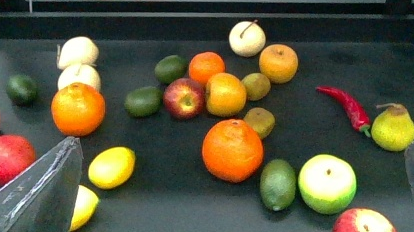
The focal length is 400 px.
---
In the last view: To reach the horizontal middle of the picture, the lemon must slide right.
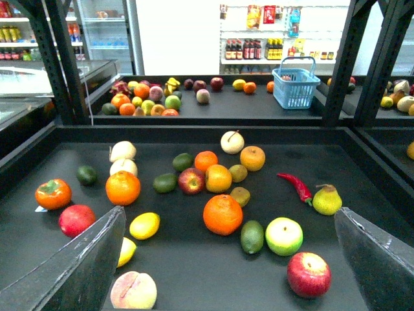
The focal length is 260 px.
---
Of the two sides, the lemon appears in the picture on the left.
